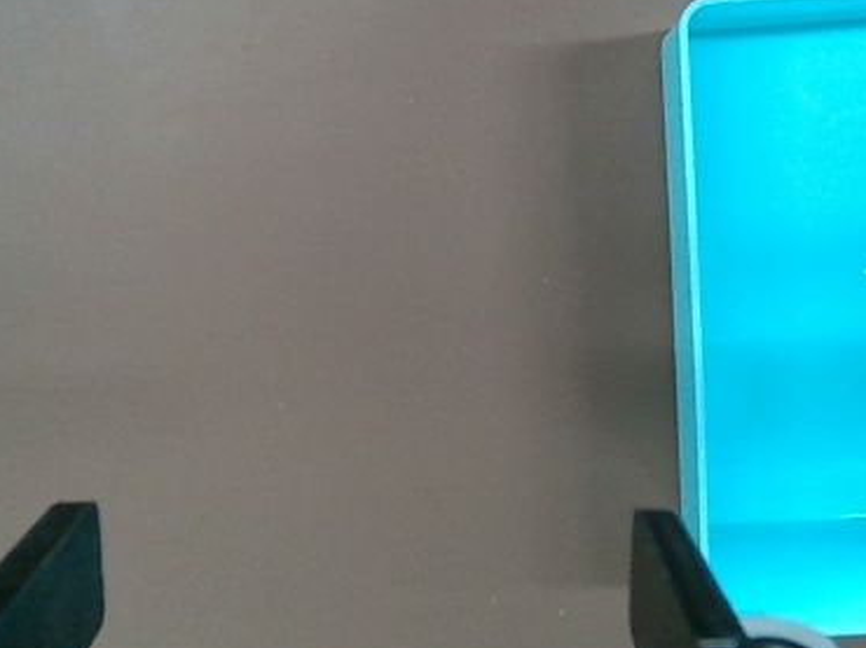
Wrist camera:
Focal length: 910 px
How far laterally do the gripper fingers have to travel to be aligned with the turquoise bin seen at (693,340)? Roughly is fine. 14cm right
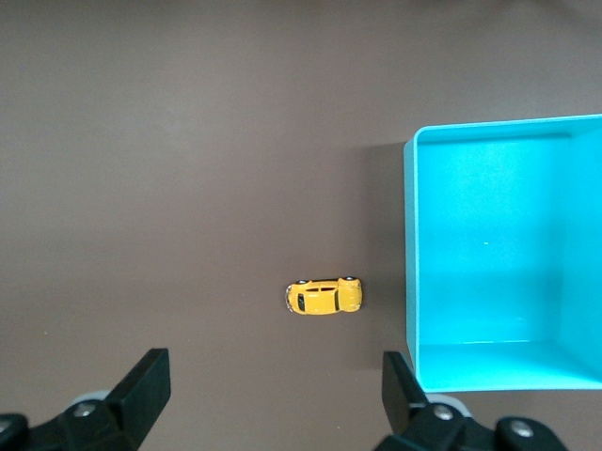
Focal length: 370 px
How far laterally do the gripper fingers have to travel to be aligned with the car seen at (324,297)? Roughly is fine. 4cm right
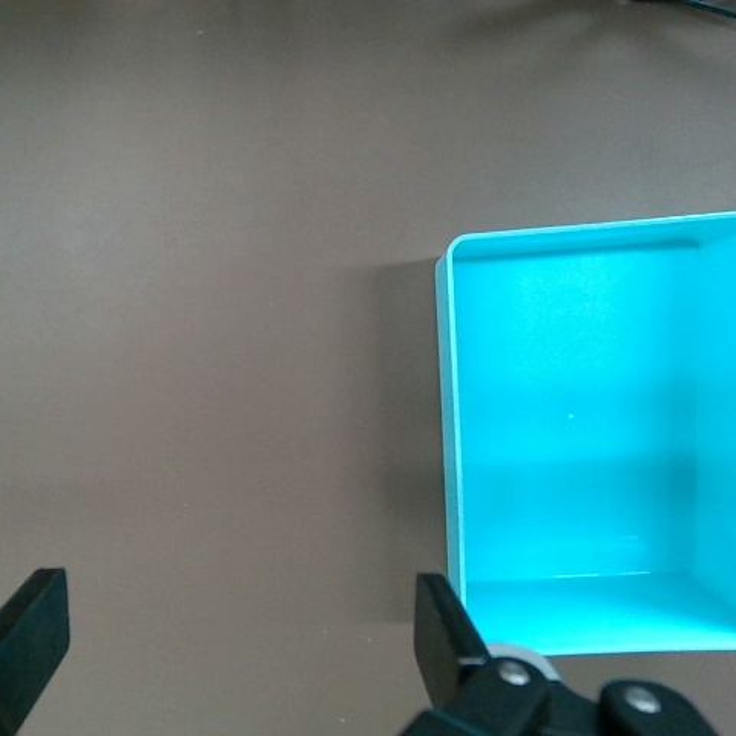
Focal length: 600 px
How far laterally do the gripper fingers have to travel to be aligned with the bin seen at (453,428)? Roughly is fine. 14cm right
